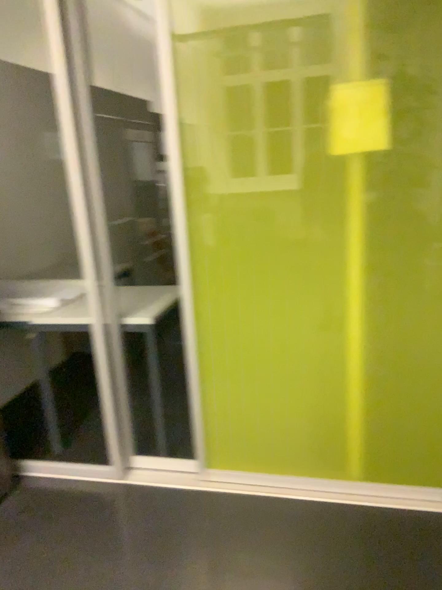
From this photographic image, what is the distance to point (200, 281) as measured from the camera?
199cm

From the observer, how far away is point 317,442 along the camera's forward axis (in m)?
2.06

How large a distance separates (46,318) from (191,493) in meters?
1.03

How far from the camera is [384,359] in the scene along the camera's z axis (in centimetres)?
190

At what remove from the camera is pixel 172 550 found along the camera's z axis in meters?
1.81

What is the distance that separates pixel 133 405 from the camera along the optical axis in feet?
9.56

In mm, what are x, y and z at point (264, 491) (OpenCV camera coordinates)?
(189, 854, 2086)

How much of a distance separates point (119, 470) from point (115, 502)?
19 cm

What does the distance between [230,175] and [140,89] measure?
1.47 feet

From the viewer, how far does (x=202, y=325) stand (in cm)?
202

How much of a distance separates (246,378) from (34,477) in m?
1.11

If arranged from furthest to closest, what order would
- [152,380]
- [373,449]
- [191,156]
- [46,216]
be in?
[46,216]
[152,380]
[373,449]
[191,156]

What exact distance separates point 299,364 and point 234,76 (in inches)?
44.0

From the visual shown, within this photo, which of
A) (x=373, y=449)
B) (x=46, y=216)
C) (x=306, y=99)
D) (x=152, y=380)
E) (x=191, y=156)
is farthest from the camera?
(x=46, y=216)

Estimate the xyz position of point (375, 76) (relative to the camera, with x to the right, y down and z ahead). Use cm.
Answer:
(52, -71, 166)

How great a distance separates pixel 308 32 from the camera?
1.68 m

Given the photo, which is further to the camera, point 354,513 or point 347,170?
point 354,513

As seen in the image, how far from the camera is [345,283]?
6.11 feet

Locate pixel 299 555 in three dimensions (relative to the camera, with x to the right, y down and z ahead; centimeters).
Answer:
(28, 94, 174)

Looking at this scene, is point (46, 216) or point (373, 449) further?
point (46, 216)

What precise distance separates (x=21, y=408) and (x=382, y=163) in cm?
219

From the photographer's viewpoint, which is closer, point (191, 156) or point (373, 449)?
point (191, 156)

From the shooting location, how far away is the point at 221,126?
181 centimetres
